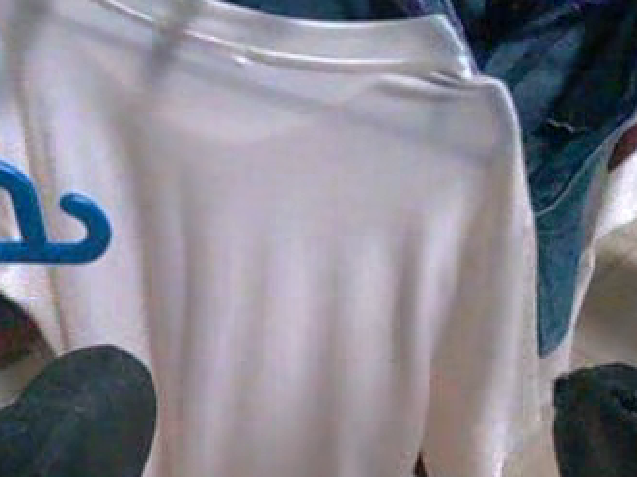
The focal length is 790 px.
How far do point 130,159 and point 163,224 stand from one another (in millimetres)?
44

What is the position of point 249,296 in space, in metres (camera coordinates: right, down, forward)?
(-0.040, 0.034, 0.456)

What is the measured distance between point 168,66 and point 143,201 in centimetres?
9.3

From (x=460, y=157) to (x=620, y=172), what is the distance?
0.304 m

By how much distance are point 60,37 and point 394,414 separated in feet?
0.969

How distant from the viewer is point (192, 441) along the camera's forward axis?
53.3 centimetres

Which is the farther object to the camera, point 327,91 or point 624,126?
point 624,126

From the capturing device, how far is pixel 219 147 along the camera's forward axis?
1.413 ft

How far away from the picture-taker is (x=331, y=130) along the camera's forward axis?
0.399 metres

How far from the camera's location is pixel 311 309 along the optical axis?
1.444 ft

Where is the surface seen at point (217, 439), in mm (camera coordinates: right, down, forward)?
(-69, 136, 516)

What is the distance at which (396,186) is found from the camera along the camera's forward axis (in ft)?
1.299

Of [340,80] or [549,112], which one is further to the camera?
[549,112]

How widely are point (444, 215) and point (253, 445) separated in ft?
0.690

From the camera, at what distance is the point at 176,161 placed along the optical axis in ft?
1.480

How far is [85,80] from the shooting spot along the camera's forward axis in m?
0.470

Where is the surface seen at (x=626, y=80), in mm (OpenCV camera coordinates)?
(205, -104, 543)

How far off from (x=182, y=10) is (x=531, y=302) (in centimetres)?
23.3

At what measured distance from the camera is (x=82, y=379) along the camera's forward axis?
83 millimetres

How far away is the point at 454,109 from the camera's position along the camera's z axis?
1.204 ft

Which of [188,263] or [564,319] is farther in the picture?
[564,319]
